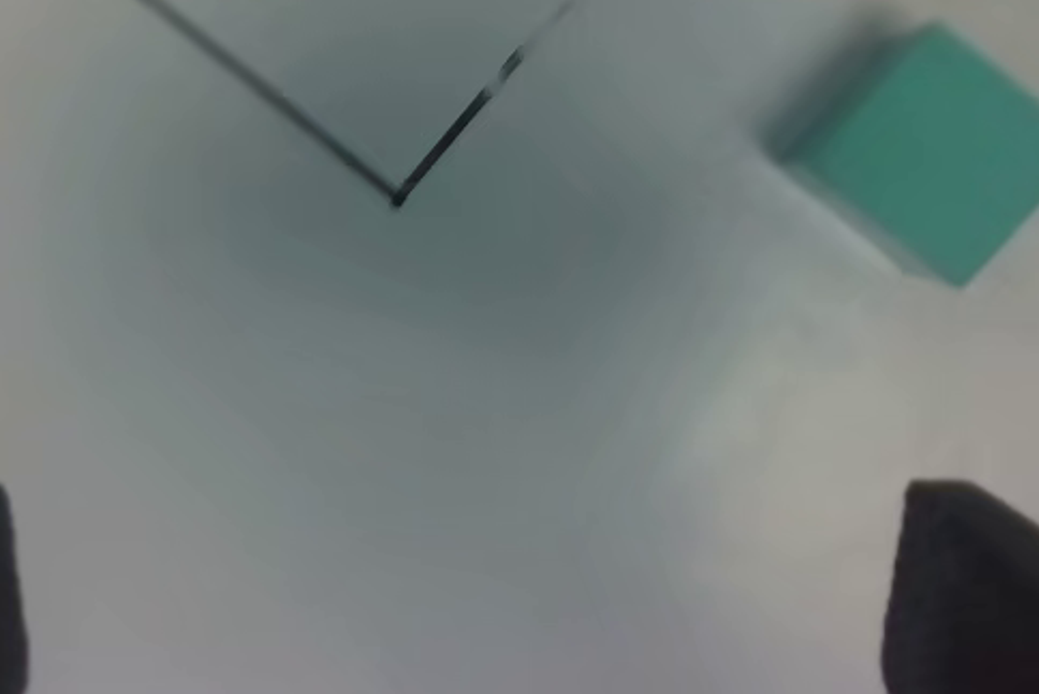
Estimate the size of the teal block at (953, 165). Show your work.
Physical size ≈ 4.3 cm
Endpoints: (860, 85), (1021, 224)
Size in pixels = √((1021 − 860)² + (224 − 85)²) = 213 px
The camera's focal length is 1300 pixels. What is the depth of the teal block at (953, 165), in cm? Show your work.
Depth = focal length × physical size / size in pixels = 1300 × 4.3 / 213 = 26.2 cm
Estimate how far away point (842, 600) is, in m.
0.115
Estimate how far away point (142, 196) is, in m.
0.327
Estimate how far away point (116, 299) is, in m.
0.328
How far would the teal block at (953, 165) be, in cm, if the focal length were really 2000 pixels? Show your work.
Depth = focal length × physical size / size in pixels = 2000 × 4.3 / 213 = 40.4 cm
